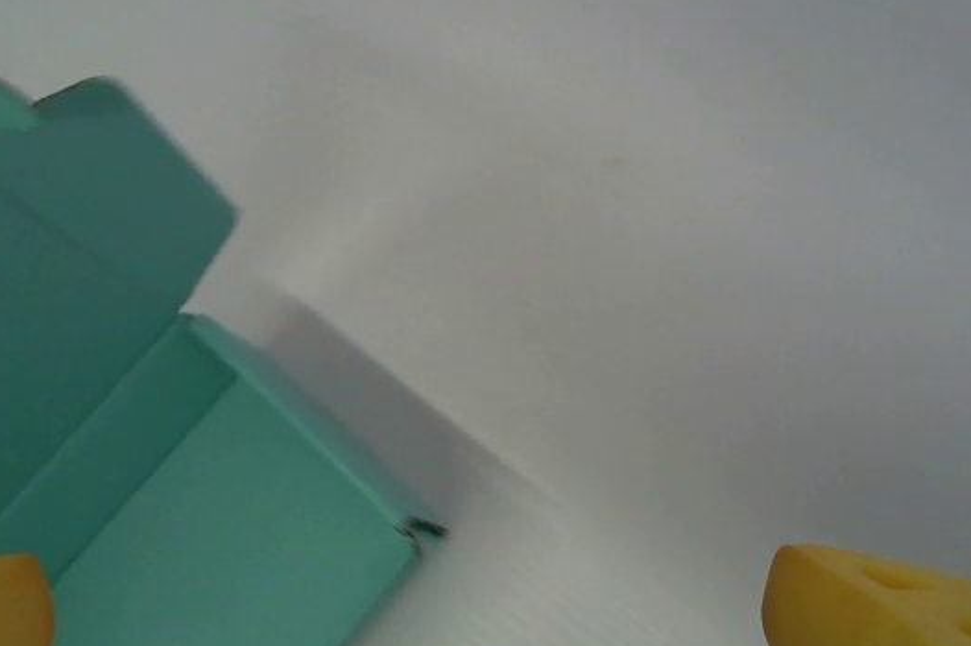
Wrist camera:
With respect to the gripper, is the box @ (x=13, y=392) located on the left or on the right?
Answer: left
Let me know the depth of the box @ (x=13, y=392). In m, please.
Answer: 0.197 m
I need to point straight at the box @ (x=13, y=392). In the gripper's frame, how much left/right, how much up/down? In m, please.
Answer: left by 0.107 m / down by 0.033 m
